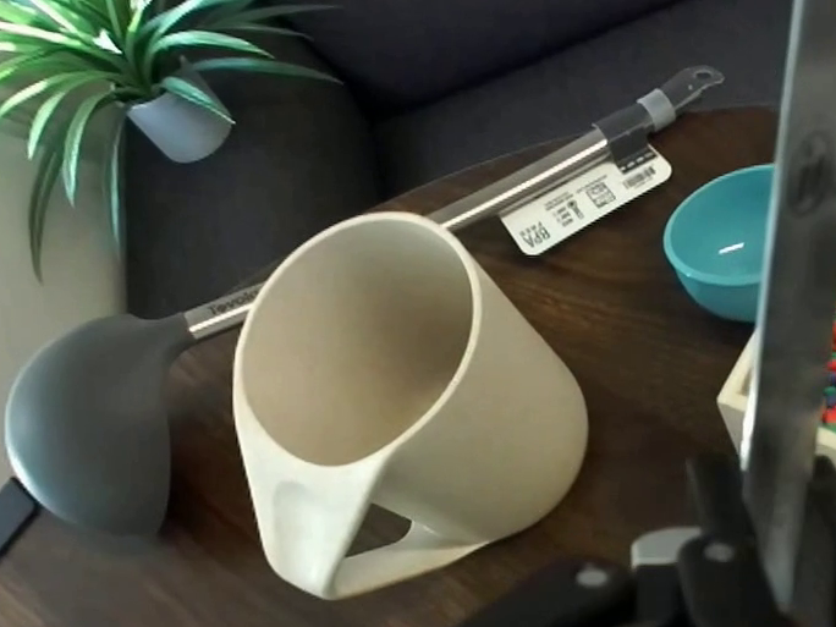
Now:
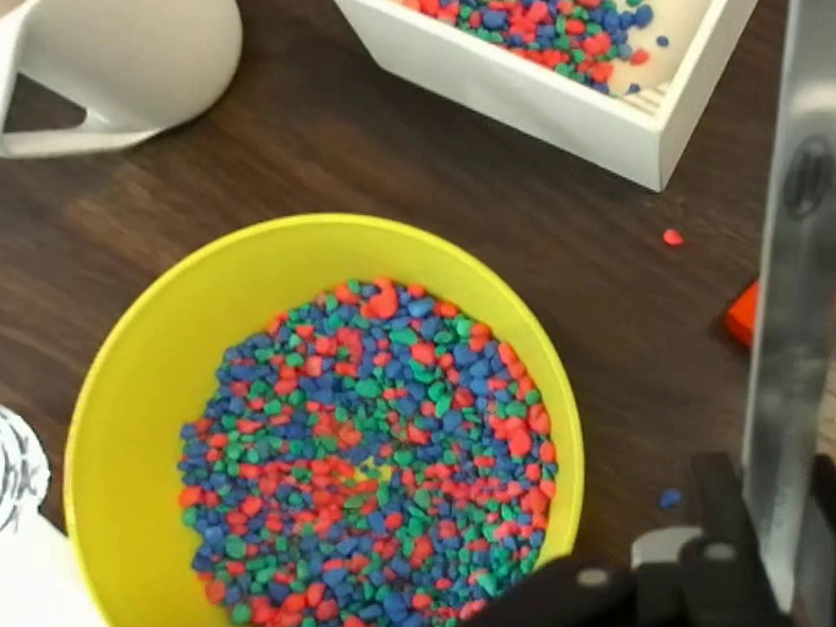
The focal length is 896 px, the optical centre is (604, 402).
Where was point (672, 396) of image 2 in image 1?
out of view
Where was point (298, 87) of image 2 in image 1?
[646, 492]
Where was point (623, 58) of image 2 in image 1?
out of view
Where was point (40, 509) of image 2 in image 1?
out of view
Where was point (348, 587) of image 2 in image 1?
out of view
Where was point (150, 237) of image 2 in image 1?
out of view
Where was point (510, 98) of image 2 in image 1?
out of view
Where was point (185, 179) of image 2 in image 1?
[508, 598]
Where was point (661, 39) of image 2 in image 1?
out of view
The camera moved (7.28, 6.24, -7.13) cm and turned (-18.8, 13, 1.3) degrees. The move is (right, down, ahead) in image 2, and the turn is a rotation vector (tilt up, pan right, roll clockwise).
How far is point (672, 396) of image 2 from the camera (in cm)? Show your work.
Same point in image 1: out of view, so can't triangulate
Depth by eye ≈ 35.7 cm
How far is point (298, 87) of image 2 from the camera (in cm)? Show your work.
Same point in image 1: (646, 492)
Lens distortion: small
Corrected for the turn = (646, 492) rotated by (18.8, -13, -1.3) degrees = (436, 193)
Shift in x = 436 - 298 = 138 px
Pixels from centre = 436 - 604 = -168 px
Depth = (focal length × move right - pixels from centre × move ahead) / shift = (896 × 7.28 - (-168) × (-7.13)) / 138 = (6522.88 - 1197.84) / 138 = 5325.04 / 138 = 38.6 cm
